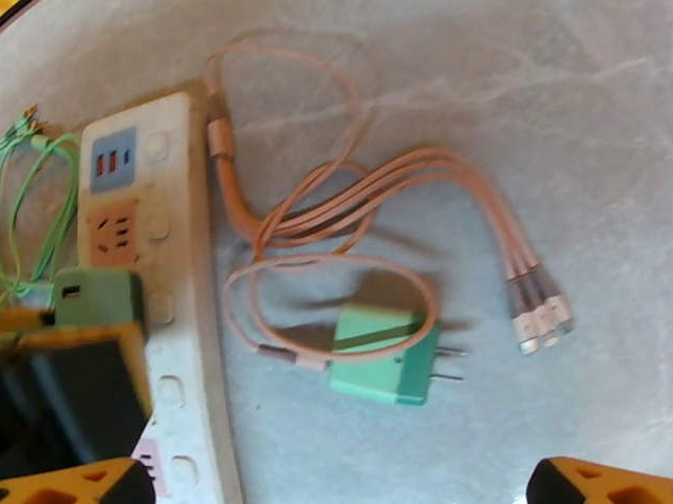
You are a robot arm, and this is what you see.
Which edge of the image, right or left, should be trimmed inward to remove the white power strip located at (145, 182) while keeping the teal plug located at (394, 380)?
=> Left
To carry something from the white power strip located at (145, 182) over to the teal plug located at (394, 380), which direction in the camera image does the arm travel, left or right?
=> Right
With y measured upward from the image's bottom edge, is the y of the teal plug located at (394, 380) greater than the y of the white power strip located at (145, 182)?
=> No
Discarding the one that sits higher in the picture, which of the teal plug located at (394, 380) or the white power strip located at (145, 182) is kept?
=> The teal plug
